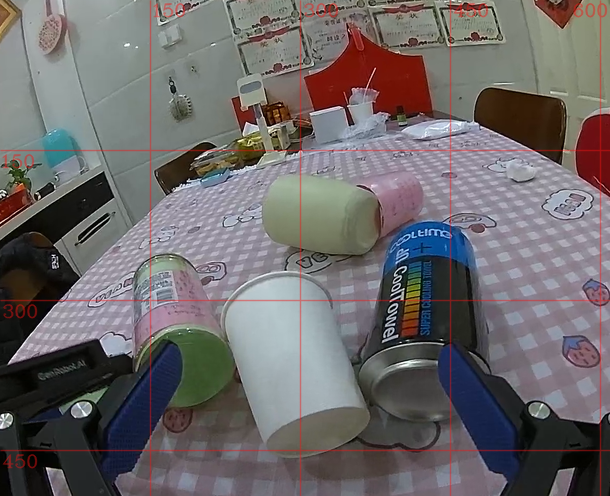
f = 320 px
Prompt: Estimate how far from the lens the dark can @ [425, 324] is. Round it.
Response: Roughly 13 cm.

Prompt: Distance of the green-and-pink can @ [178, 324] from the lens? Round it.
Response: 18 cm.

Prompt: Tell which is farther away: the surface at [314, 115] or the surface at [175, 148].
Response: The surface at [175, 148] is deeper.

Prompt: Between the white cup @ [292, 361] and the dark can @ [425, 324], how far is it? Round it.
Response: Roughly 6 cm in a straight line.

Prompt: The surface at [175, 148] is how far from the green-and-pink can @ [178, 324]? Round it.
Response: About 133 cm, straight-line.

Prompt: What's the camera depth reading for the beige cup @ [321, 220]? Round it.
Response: I'd estimate 29 cm.

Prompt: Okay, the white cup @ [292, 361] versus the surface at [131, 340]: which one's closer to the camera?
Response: The white cup @ [292, 361] is nearer the lens.

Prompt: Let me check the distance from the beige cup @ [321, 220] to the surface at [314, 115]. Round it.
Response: I'd say 63 cm.

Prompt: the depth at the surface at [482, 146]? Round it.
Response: I'd say 52 cm.

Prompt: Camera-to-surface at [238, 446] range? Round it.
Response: Roughly 16 cm.

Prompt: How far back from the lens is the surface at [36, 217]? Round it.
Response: Looks like 93 cm.

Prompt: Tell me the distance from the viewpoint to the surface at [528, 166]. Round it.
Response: The camera is 38 cm from the surface at [528, 166].

